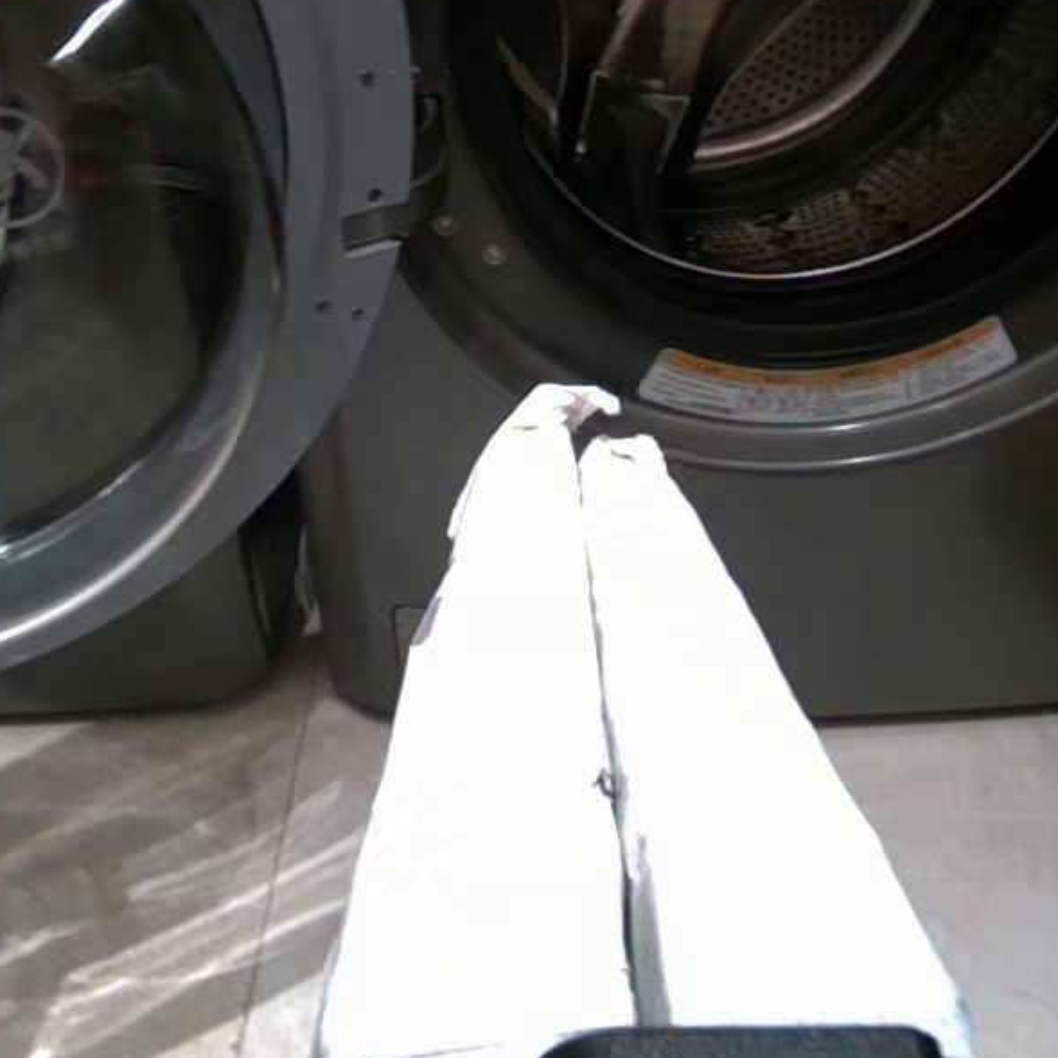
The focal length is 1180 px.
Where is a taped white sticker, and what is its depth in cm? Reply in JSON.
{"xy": [694, 385], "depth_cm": 77.2}
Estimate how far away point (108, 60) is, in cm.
63.3
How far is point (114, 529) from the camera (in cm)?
63.6
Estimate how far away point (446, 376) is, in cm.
73.6
